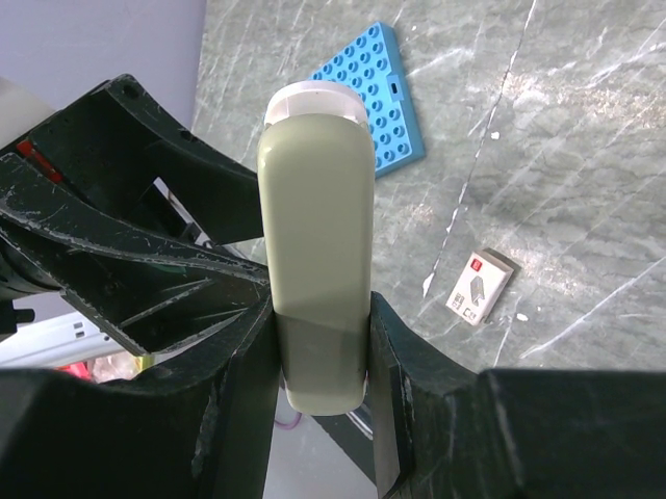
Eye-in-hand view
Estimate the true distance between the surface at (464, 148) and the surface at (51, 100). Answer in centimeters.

Around 57.6 centimetres

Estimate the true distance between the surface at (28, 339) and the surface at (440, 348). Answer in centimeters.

Around 42.1 centimetres

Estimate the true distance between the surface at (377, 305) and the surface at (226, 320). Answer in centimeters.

Around 8.9 centimetres

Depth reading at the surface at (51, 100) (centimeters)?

Around 57.2 centimetres

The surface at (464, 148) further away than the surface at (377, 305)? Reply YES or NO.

YES

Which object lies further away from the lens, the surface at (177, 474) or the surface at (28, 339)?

The surface at (28, 339)

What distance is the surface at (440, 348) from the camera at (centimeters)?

Around 37.0 centimetres

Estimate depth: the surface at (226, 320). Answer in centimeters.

Around 18.6 centimetres

